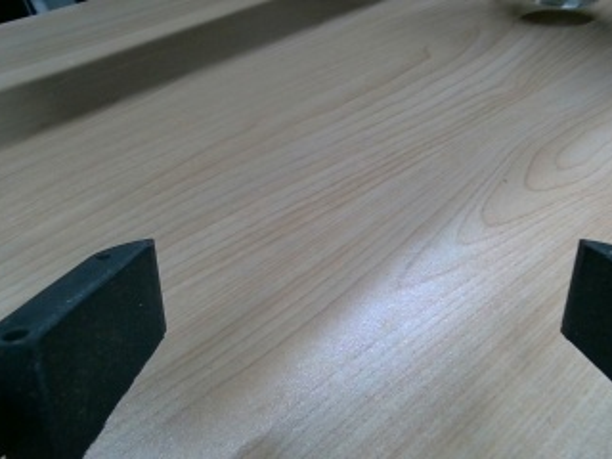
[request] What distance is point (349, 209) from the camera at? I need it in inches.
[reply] 7.4 in
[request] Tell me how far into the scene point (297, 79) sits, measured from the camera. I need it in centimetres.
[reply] 28.2 cm
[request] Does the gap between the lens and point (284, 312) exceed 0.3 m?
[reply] no
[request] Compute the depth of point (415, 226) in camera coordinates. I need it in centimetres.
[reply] 17.6 cm
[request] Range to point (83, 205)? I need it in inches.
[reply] 8.1 in
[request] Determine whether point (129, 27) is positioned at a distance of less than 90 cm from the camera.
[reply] yes
